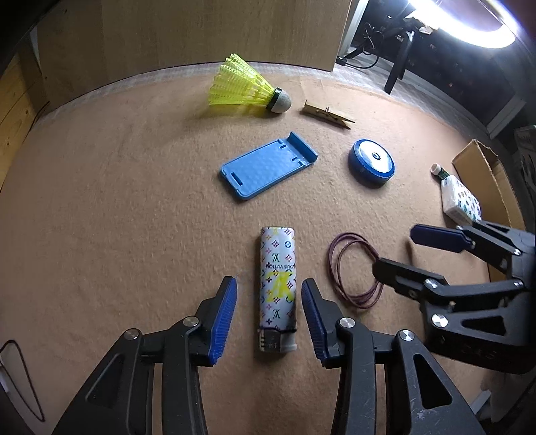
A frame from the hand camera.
1. Which way across the photo must the round blue case at (372, 161) be dragged so that it reaches the patterned lighter? Answer right or left.
Left.
2. If the robot picked up the yellow shuttlecock and carried it over to the round blue case at (372, 161), would it move up or down in the image?
Down.
3. Is the wooden clothespin supposed to come closer to the camera or go farther from the camera to get to the patterned lighter?
Closer.
4. Does the width of the patterned lighter exceed 0.5 inches?
Yes.
5. So in this shot, is the round blue case at (372, 161) right or left of the blue phone stand at (268, 166)?
Right.
